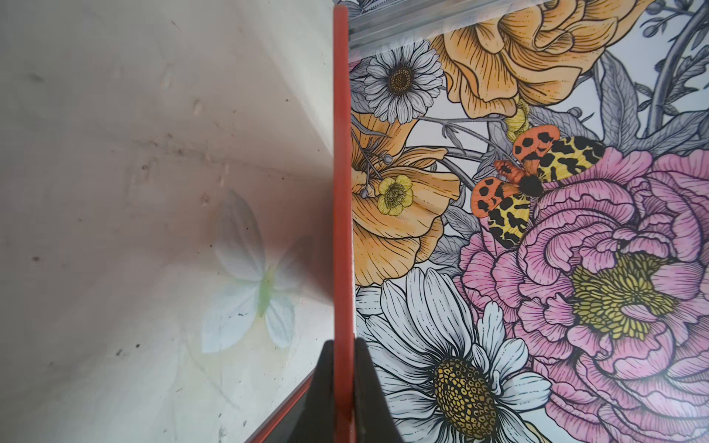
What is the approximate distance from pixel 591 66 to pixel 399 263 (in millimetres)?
336

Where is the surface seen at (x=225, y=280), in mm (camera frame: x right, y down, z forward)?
(-69, 35, 140)

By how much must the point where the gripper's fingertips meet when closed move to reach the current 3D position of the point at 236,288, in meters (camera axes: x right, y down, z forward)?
(-0.065, -0.010, 0.051)

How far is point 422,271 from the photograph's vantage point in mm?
381

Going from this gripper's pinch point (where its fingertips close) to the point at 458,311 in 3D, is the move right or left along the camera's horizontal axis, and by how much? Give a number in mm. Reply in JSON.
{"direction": "right", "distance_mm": 161}

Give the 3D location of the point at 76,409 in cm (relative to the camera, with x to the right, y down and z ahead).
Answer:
(-9.1, 6.2, 8.4)

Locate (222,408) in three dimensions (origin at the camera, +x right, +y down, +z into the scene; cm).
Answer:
(-6.7, 9.8, 13.4)

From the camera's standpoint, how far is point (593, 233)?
0.303m

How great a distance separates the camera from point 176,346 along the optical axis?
0.374 feet

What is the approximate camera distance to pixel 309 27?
0.244 meters

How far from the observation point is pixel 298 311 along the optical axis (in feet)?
0.663

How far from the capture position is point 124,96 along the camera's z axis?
0.325 feet

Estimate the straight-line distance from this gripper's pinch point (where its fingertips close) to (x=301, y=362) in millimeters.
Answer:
130

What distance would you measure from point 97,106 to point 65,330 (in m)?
0.074

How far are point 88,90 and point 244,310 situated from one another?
117mm

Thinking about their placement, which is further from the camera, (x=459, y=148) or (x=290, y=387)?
(x=459, y=148)

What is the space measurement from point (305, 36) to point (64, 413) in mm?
273

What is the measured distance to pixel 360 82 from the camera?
41.8cm

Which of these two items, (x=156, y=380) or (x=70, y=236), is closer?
(x=70, y=236)

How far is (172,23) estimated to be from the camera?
0.386 ft

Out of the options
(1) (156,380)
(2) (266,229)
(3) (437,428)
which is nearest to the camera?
(1) (156,380)

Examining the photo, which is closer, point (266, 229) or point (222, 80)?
point (222, 80)

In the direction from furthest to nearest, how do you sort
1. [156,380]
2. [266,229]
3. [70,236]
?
[266,229], [156,380], [70,236]

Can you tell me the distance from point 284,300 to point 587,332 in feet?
1.218

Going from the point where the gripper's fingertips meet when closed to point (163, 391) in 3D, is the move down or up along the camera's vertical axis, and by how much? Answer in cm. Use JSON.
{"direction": "down", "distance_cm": 2.2}

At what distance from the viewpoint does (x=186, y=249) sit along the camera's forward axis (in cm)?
12.1

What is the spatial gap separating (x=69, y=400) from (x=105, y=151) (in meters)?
0.081
